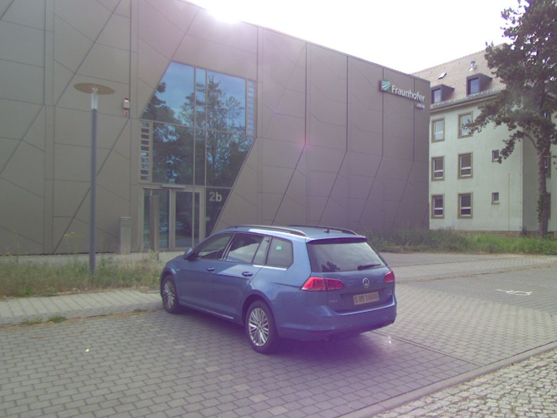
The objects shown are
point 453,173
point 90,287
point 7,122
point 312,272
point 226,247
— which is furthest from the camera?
point 453,173

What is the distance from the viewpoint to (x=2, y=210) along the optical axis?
15373mm

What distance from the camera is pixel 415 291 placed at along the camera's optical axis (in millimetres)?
9516

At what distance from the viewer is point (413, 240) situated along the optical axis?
21.6m

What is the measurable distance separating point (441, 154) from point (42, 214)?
33892 mm

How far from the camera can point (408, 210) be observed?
85.4 feet

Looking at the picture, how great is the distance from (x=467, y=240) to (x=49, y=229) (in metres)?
18.3

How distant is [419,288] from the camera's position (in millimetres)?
9944

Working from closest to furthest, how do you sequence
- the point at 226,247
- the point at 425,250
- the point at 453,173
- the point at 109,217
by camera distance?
the point at 226,247
the point at 109,217
the point at 425,250
the point at 453,173

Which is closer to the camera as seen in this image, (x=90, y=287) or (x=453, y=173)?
(x=90, y=287)

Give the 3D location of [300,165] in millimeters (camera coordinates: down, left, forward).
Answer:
(-2012, -1124, 21899)

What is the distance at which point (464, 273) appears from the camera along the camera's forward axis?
500 inches

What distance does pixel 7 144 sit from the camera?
15.5 meters

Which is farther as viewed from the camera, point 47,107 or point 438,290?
point 47,107

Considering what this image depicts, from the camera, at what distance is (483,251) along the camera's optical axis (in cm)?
2043

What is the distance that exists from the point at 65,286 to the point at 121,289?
104 cm

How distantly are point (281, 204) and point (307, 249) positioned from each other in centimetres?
1607

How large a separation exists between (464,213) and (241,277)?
36.5 meters

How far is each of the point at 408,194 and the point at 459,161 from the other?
51.0ft

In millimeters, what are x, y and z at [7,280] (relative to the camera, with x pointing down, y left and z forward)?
(1295, 5060, 8979)

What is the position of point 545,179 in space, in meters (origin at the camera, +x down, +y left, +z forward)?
(-2.00, -18.76, 29.84)

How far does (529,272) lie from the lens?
1342cm
